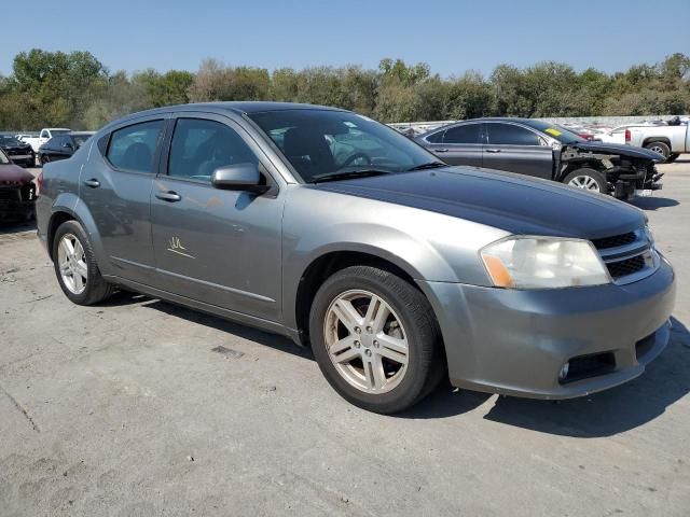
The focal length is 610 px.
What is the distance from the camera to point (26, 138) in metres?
33.8

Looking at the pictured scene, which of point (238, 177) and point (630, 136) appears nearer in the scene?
point (238, 177)

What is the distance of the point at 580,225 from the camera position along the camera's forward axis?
2891 mm

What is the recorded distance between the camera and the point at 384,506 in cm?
241

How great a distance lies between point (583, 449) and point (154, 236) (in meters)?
2.96

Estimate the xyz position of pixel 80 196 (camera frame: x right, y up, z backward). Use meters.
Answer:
(-2.13, 0.50, -4.86)

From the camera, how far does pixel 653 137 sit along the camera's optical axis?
61.7ft

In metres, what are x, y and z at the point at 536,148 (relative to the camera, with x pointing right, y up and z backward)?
(3.18, 1.84, -10.05)

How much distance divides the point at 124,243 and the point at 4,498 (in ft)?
7.31

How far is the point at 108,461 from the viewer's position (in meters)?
2.79

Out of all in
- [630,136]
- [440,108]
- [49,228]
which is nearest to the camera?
[49,228]

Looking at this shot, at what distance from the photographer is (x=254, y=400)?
11.0 feet

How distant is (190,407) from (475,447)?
5.00 feet

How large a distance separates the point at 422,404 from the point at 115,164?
2.99 m

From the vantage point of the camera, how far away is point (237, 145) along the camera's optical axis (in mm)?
3768

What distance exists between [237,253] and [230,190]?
1.25 feet

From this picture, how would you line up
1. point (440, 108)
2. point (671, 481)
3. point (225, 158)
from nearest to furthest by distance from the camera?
1. point (671, 481)
2. point (225, 158)
3. point (440, 108)

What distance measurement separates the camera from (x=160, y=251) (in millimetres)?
4152

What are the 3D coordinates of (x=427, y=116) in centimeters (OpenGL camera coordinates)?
(661, 1136, -4850)

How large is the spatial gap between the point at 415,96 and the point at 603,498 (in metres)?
48.3

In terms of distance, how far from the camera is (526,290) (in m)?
2.65

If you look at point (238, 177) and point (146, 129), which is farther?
point (146, 129)

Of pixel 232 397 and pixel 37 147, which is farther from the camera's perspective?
pixel 37 147
